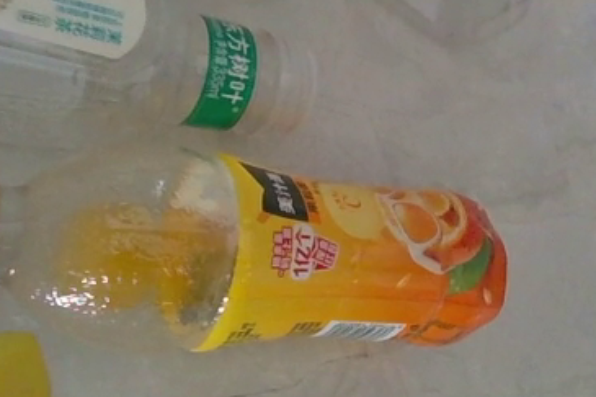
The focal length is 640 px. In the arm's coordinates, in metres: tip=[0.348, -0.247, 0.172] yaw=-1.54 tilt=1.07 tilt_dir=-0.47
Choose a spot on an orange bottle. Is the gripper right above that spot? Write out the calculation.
Orange bottle: at (322, 252)
Spot straight below the gripper: (43, 391)
Error right in the image ≈ 0.059 m
Error up in the image ≈ 0.040 m
Image right, in the arm's axes = (cos(yaw), sin(yaw)) = (cos(-1.54), sin(-1.54)) = (0.031, -1.000)
Image up, in the arm's axes = (-sin(yaw), cos(yaw)) = (1.000, 0.031)
Move = error right × image right + error up × image up = 0.059 × (0.031, -1.000) + 0.040 × (1.000, 0.031) = (0.042, -0.058) m
Target = tip + move = (0.348, -0.247) + (0.042, -0.058) = (0.390, -0.305) m
Length of the move = √(0.042² + (-0.058)²) = 0.072 m
Lined up (within 0.02 m)? 0.072 ≥ 0.02, so no
